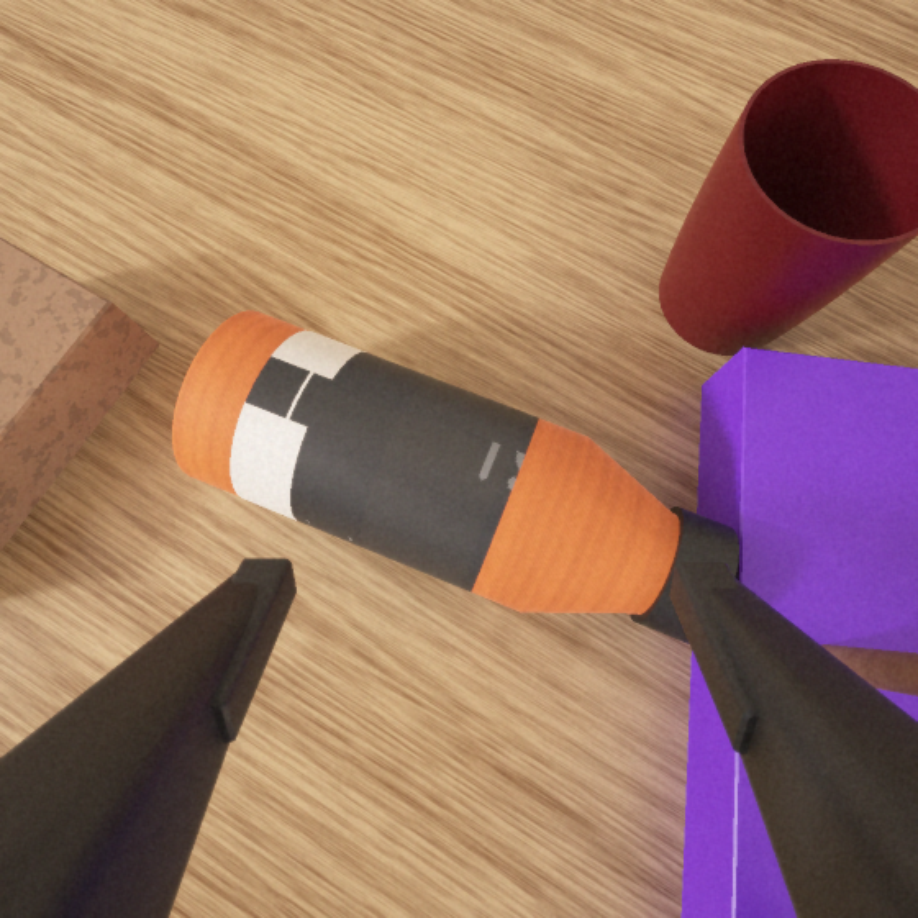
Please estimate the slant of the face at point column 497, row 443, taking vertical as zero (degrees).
70
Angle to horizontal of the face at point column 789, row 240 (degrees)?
90
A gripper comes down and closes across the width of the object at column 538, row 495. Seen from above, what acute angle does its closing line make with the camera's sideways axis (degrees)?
69
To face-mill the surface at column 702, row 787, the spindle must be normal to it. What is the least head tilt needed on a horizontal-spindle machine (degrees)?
0
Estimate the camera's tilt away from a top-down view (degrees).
14
